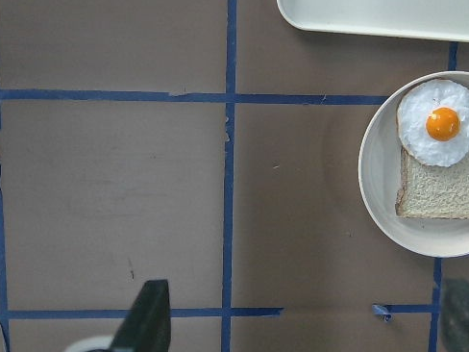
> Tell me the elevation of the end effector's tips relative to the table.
32.2 cm
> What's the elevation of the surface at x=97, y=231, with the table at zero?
0.0 cm
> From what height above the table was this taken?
47.4 cm
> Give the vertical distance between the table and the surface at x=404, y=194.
1.8 cm
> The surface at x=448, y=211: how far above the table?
2.0 cm
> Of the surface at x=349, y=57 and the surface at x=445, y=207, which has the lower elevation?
the surface at x=349, y=57
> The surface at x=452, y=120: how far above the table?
3.4 cm
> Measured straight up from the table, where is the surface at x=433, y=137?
3.2 cm
